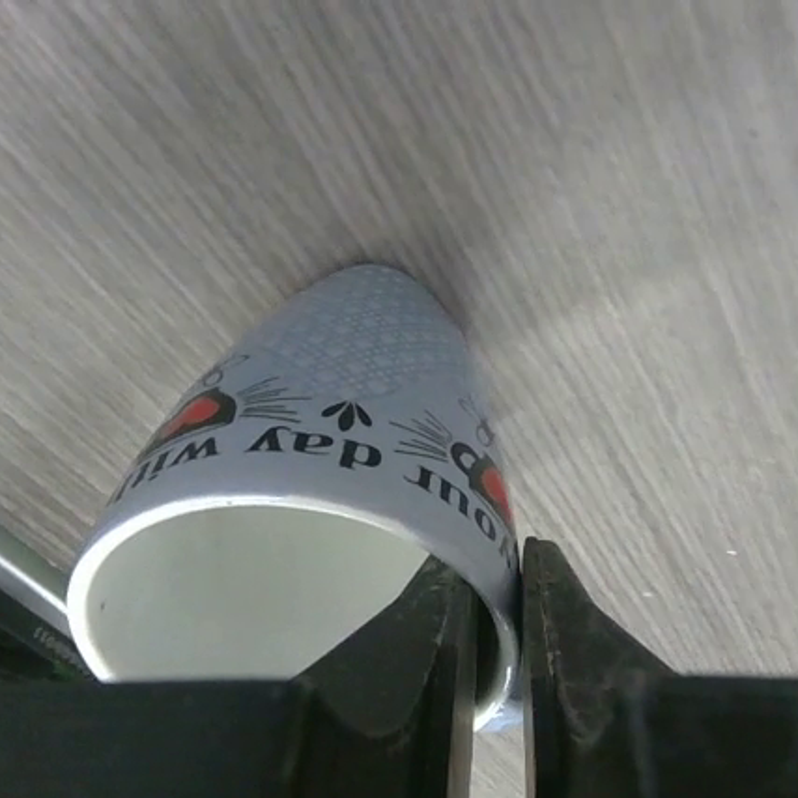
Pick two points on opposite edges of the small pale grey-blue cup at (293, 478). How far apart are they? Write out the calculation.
True size: about 5.7 cm
Edge pixels: (137, 458), (511, 506)
Apparent size = sqrt((511 - 137)^2 + (506 - 458)^2) = 377 px
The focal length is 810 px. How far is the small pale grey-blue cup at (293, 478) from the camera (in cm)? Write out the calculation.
Distance from the camera = focal length * true size / apparent size = 810 * 5.7 / 377 = 12.2 cm
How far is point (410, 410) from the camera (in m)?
0.130
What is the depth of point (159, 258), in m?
0.177
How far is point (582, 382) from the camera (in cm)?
20.5
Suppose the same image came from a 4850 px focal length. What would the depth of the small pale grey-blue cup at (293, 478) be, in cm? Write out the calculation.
Distance from the camera = focal length * true size / apparent size = 4850 * 5.7 / 377 = 73.3 cm
